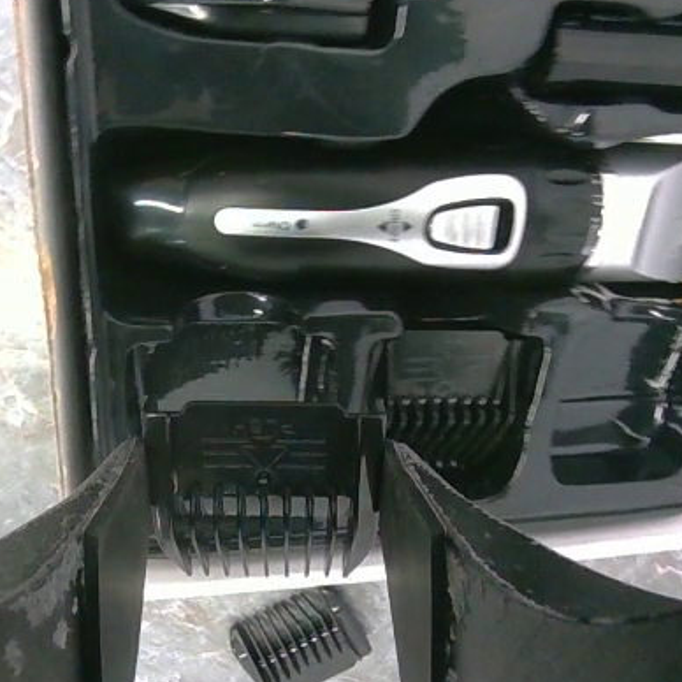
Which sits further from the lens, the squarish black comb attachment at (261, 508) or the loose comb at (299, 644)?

loose comb

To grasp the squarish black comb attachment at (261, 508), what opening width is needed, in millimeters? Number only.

39

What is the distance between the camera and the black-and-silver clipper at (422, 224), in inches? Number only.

7

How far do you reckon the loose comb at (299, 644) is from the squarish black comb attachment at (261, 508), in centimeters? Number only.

17

